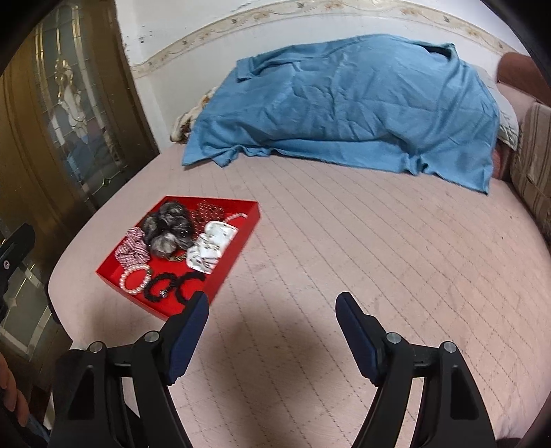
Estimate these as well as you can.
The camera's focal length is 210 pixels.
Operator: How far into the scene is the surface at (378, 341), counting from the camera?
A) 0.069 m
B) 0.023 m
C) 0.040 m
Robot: A
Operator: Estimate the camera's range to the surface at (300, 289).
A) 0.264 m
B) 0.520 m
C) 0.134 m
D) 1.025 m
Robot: A
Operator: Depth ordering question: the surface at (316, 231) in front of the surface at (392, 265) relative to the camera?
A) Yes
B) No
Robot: B
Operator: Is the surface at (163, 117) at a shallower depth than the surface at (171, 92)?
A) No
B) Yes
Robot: A
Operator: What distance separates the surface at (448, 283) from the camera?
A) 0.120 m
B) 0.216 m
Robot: B
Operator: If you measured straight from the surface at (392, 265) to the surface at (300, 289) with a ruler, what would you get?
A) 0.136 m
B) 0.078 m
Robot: A
